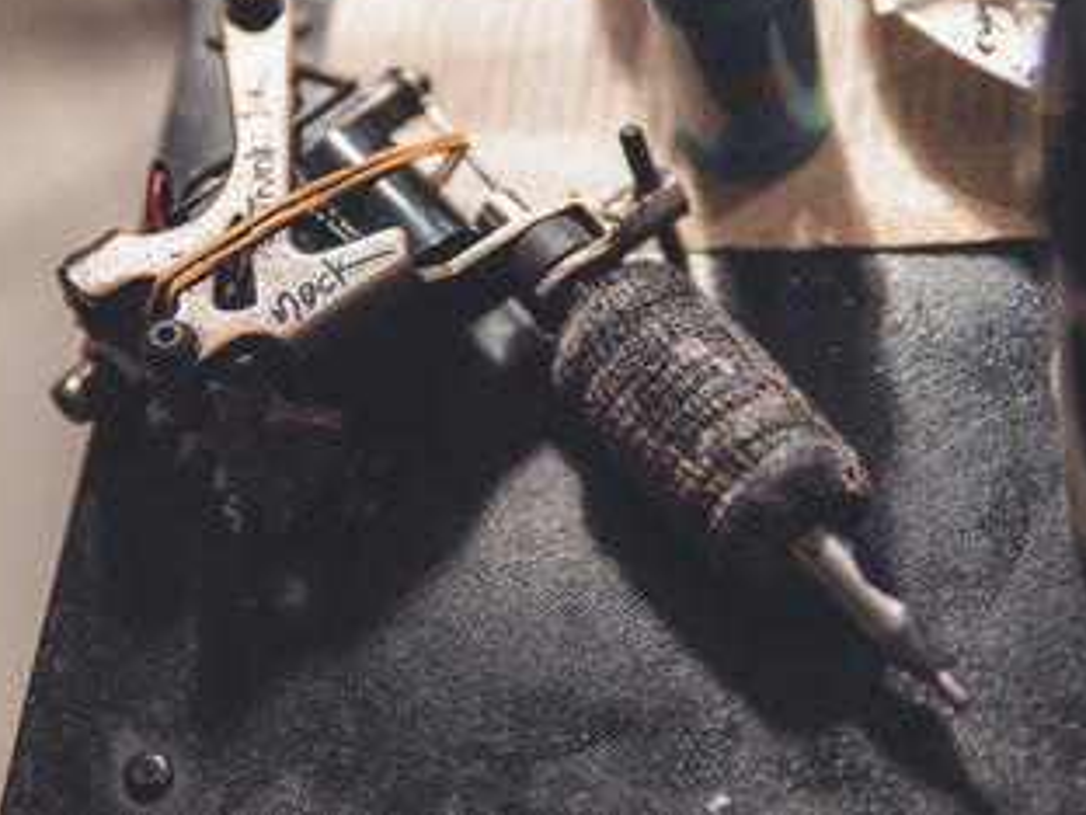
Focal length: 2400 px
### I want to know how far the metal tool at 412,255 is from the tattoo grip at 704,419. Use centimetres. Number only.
6.1

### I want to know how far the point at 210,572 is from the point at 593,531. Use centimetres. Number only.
7.0

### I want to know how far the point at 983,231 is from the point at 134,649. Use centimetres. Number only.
17.0

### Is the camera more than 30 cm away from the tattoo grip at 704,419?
Yep

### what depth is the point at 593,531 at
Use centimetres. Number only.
41.9

